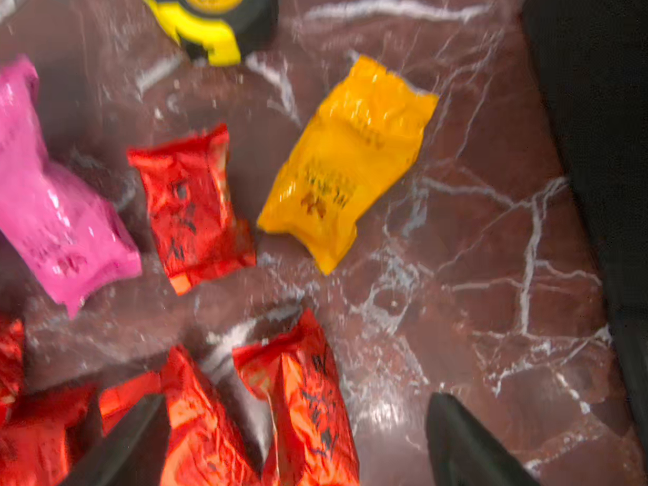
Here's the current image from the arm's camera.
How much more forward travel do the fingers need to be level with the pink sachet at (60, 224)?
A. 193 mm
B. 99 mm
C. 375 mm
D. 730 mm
B. 99 mm
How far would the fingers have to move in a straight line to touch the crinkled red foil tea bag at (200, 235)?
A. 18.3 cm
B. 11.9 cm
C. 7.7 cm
B. 11.9 cm
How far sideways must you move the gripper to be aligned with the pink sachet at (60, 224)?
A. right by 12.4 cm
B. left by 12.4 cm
B. left by 12.4 cm
